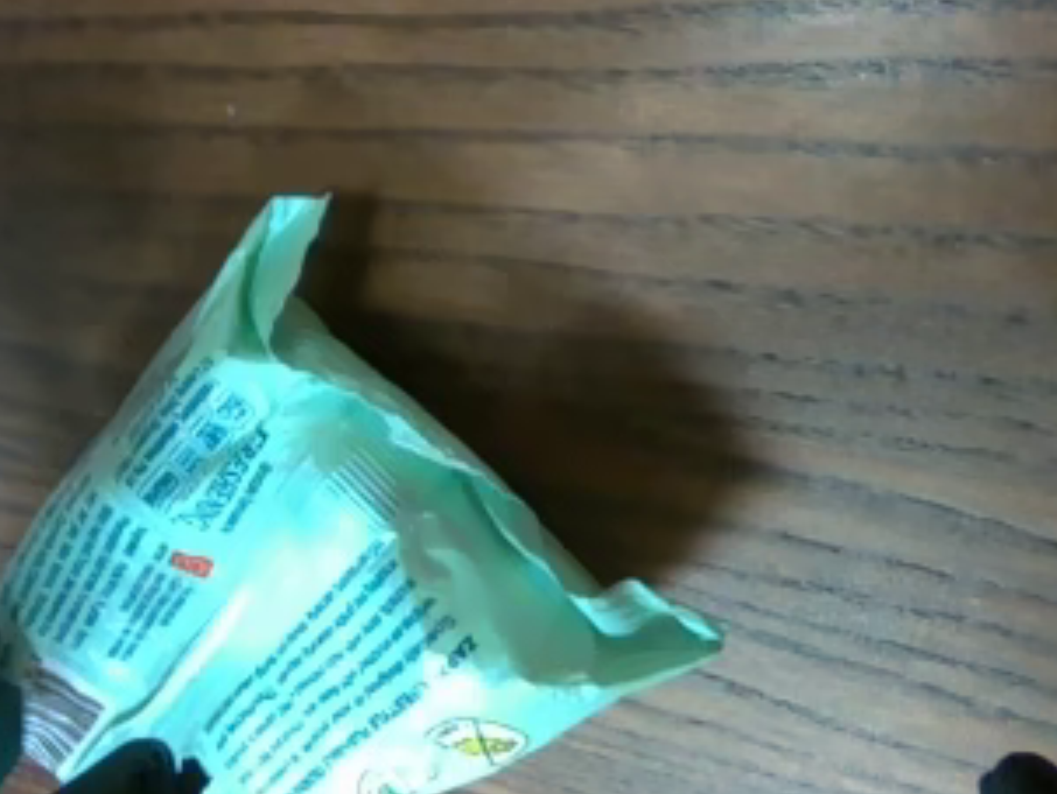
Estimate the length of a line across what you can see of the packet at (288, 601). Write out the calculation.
Actual size ≈ 6.2 cm
Opposite edges: (116, 413), (456, 784)
Apparent size = √((456 - 116)² + (784 - 413)²) = 503 px
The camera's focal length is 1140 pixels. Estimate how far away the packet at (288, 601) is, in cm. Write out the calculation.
Distance = focal length · actual size / apparent size = 1140 · 6.2 / 503 = 14.1 cm
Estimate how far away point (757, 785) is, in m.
0.163
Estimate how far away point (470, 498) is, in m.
0.129
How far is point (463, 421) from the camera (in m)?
0.155
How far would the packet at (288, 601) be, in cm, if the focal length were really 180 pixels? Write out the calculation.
Distance = focal length · actual size / apparent size = 180 · 6.2 / 503 = 2.2 cm
